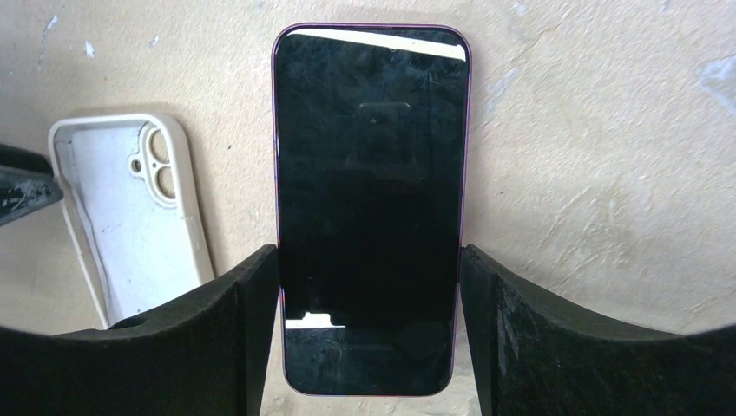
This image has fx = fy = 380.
Q: How far away does the surface at (x=614, y=51) sit from the point where this was shot, in inches?
A: It's about 5.1 inches away.
Q: Find the difference in distance from the camera, the surface at (x=39, y=120) versus the surface at (x=207, y=381). Use inches.
A: 4.5 inches behind.
Q: closer to camera: the surface at (x=427, y=173) or the surface at (x=67, y=23)?
A: The surface at (x=427, y=173) is closest.
Q: How far does the camera sit from the surface at (x=401, y=391), in inches?
A: About 6.2 inches from the camera.
Q: How far from the camera would you say the surface at (x=542, y=165) is, in inches?
A: Close to 5.7 inches.
